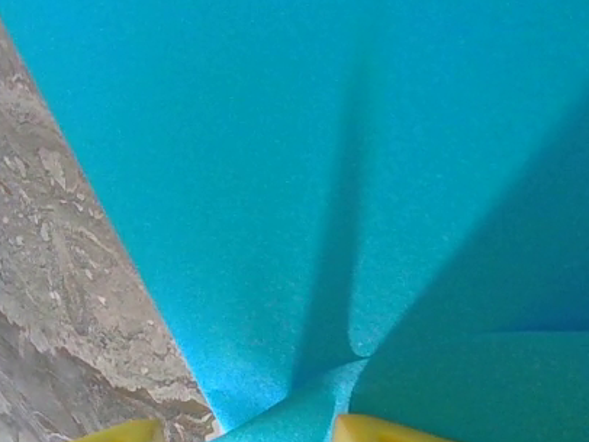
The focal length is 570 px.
Pixel (337, 263) from the paper at (361, 99), distance in m?
0.024
Depth estimate for the paper at (361, 99), please. Give it in m.
0.071
Could you tell me how far apart pixel (235, 7) and pixel (3, 10) really are in m?
0.066
